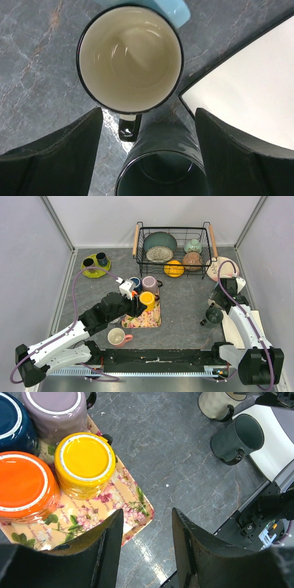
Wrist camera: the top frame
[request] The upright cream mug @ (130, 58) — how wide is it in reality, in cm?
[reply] About 9 centimeters
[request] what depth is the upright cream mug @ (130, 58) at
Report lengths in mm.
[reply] About 246 millimeters
